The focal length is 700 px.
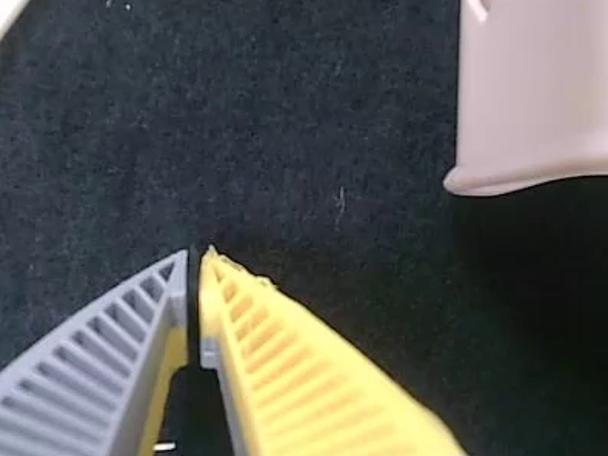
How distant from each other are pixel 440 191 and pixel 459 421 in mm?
45

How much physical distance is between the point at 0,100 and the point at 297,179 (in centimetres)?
6.0

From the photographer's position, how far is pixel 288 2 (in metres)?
0.137

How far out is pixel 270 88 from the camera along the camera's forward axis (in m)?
0.137

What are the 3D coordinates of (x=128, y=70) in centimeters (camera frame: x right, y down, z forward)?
(-3.4, -3.1, 13.3)

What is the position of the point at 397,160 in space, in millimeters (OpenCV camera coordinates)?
(19, -13, 141)

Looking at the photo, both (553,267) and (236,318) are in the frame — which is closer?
(236,318)

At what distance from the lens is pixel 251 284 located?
4.67 inches

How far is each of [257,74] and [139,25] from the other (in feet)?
0.084

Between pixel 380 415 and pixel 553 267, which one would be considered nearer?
pixel 380 415

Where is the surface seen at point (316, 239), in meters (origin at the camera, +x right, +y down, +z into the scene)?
(0.002, 0.002, 0.139)

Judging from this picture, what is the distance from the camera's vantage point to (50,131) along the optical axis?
131 millimetres

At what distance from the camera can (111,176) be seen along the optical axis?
133mm

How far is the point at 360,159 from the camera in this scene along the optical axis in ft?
0.459

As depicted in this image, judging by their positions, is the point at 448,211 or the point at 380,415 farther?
the point at 448,211

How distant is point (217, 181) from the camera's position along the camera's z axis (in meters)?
0.136

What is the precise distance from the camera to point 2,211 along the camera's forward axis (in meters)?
0.131

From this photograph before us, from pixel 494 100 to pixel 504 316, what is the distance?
0.149ft

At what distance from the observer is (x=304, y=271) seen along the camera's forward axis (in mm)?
139

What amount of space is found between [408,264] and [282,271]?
0.082 feet

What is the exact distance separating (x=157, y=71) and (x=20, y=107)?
28 millimetres
